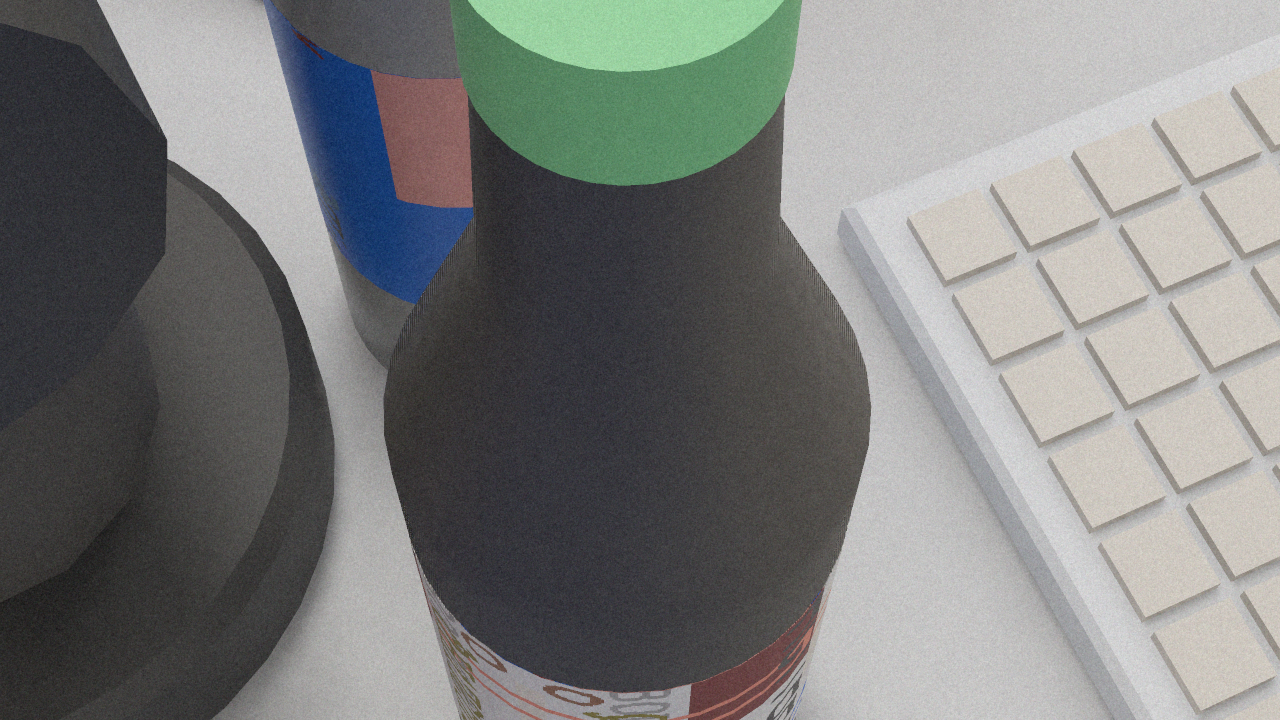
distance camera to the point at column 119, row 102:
8.6in
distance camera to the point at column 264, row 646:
14.3in
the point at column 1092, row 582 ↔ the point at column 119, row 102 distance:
8.5in
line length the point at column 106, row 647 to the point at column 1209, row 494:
7.9in
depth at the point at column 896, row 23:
17.2in
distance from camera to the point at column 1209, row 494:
14.5in
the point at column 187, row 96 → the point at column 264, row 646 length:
5.1in
